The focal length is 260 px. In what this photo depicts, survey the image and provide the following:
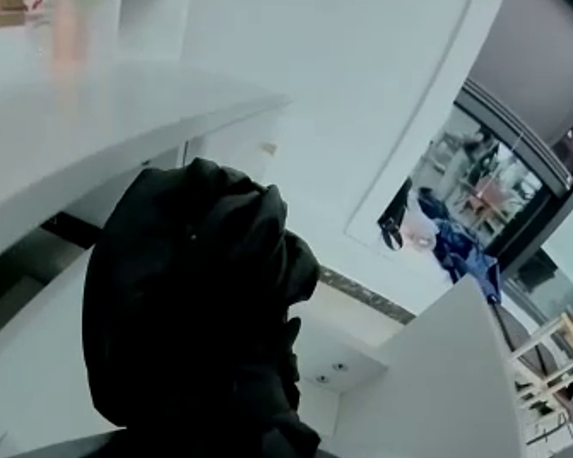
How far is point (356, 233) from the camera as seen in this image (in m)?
1.27

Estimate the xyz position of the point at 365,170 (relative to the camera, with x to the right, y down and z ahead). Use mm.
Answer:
(322, -245, 1127)

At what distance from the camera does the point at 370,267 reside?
4.402 feet

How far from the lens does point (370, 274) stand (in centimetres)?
136.0

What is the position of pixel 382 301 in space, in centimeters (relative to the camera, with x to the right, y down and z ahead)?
(53.1, 36.7, 139.8)

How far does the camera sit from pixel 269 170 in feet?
3.88

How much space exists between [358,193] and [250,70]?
648 millimetres

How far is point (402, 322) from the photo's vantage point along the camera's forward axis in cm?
143.1

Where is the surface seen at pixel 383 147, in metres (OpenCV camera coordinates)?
(0.385, -0.324, 1.074)

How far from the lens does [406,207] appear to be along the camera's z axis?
123.1 cm

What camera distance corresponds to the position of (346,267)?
1.37 metres

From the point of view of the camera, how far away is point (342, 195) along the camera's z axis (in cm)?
119.3

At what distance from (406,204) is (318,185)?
403mm

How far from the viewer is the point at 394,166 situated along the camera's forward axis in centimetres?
109.8
